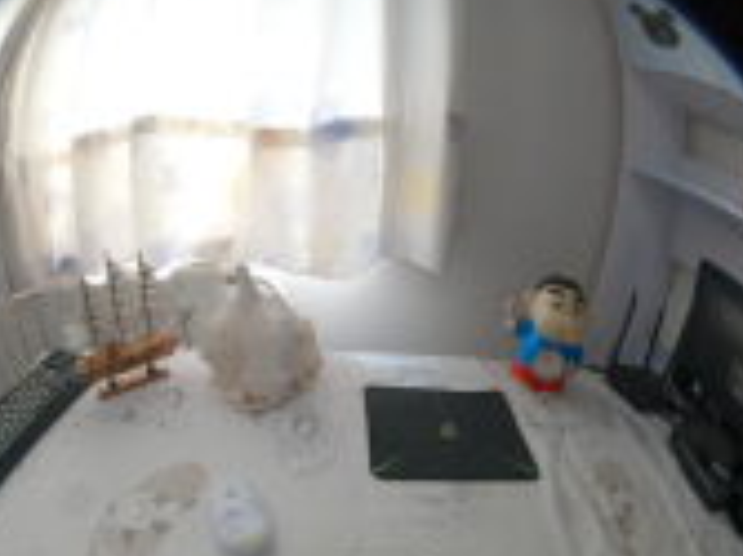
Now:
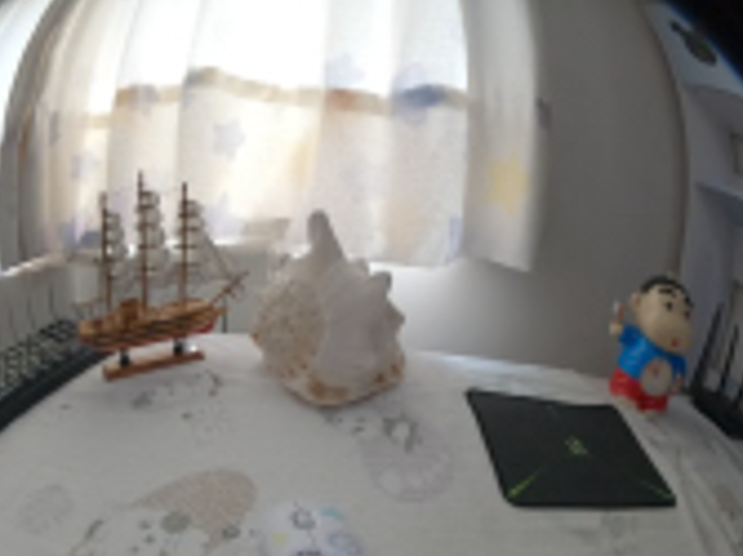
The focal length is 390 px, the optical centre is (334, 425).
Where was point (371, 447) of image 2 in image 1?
[282, 439]
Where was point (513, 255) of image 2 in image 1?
[426, 257]
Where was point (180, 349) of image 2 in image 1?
[152, 370]
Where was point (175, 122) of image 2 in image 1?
[127, 162]
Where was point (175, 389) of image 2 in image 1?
[151, 403]
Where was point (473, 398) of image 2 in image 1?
[370, 393]
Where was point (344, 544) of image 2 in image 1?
[253, 506]
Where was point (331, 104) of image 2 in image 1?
[257, 144]
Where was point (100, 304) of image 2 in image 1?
[90, 347]
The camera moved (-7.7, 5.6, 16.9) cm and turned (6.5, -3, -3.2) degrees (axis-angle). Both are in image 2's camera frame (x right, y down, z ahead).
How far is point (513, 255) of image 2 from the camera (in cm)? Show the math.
Same point in image 1: (426, 257)
Lens distortion: too large to triangulate
Depth by eye ≈ 61.1 cm
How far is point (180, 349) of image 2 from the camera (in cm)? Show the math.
Same point in image 1: (152, 370)
Lens distortion: too large to triangulate
Depth by eye ≈ 45.8 cm
